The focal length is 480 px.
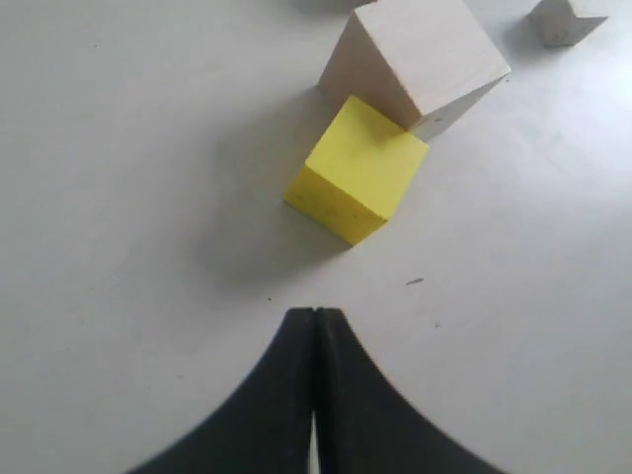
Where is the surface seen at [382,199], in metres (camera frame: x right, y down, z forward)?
(0.040, -0.009, 0.283)

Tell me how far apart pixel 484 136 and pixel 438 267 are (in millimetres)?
122

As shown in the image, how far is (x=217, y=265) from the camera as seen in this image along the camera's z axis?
12.13 inches

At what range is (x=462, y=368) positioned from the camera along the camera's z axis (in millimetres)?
328

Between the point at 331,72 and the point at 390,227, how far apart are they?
0.387ft

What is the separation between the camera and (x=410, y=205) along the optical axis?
1.173ft

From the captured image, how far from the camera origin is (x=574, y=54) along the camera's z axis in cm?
45.3

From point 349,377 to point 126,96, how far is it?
0.30 meters

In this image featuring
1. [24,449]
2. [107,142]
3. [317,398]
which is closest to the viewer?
[317,398]

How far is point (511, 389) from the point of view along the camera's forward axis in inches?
13.06

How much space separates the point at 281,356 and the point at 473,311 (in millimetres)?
282

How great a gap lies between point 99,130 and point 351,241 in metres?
0.18

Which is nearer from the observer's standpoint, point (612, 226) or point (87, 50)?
point (87, 50)

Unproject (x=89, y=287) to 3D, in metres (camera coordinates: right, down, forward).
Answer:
(-0.131, 0.042, 0.285)

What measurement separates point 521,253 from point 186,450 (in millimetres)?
353

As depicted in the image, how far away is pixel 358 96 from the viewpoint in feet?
1.08

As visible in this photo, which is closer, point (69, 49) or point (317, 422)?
point (317, 422)

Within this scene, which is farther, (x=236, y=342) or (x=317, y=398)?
(x=236, y=342)

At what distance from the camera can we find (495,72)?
312 mm

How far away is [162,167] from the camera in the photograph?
1.048 ft

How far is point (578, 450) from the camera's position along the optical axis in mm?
330

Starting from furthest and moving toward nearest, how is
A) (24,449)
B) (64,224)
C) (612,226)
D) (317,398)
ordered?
1. (612,226)
2. (64,224)
3. (24,449)
4. (317,398)

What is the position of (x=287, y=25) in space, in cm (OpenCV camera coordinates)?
(-2.0, -14.8, 38.1)
